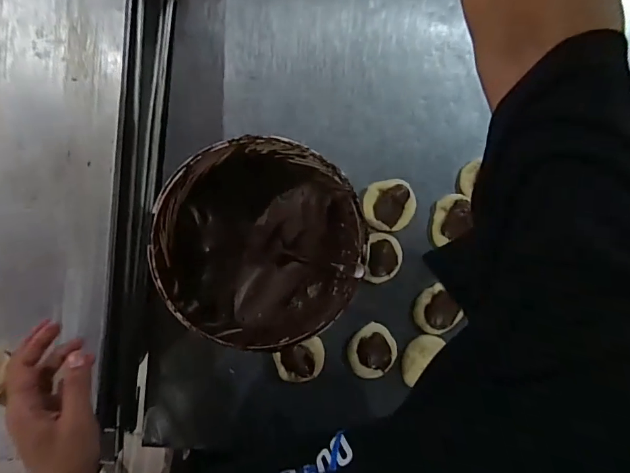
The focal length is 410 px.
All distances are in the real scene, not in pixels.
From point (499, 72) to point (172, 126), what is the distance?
0.436 meters

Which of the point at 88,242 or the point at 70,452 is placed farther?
the point at 88,242

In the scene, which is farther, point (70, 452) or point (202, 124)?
point (202, 124)

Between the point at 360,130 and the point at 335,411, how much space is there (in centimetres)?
39.7

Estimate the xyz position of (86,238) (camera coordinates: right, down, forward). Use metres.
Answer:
(-0.264, 0.002, 0.455)

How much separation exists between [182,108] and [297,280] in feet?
0.965

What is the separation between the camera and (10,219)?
445mm

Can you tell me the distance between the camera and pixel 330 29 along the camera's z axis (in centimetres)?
58.3

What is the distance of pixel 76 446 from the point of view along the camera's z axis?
31.9 cm

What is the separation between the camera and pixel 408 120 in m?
0.616

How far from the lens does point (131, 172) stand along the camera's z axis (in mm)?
486

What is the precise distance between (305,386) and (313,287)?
0.177m

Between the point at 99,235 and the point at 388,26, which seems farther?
the point at 388,26

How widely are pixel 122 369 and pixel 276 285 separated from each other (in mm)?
235

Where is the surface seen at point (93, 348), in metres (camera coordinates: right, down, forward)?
(-0.247, 0.124, 0.438)

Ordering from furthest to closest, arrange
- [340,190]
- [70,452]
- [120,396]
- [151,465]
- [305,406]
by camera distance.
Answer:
[151,465], [305,406], [120,396], [340,190], [70,452]

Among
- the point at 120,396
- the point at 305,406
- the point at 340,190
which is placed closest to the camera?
the point at 340,190

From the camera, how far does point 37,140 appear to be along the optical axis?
444 millimetres

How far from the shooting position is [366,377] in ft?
1.982

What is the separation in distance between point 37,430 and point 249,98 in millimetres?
451

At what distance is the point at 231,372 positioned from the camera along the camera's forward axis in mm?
579

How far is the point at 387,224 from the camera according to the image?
1.983 feet

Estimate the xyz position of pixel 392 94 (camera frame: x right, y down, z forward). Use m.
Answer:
(0.113, -0.210, 0.610)
